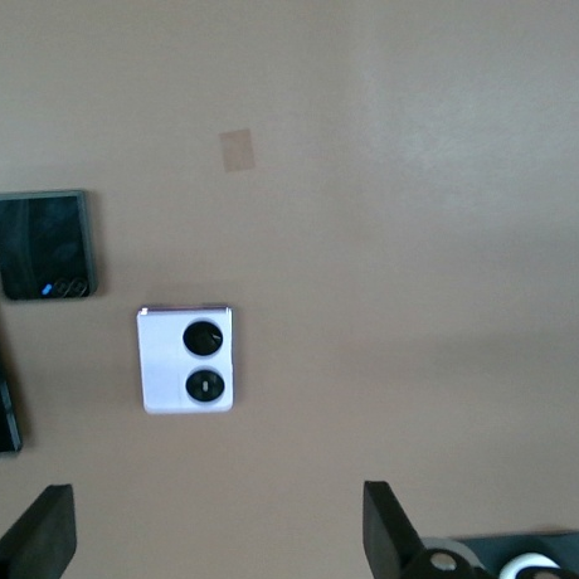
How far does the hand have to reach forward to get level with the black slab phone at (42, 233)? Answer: 21.7 cm
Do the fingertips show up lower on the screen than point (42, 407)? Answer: Yes
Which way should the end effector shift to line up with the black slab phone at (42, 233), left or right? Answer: Left
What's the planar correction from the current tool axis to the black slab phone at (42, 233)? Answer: Left by 15.0 cm, up by 10.0 cm
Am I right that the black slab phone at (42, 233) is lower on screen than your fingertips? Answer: No
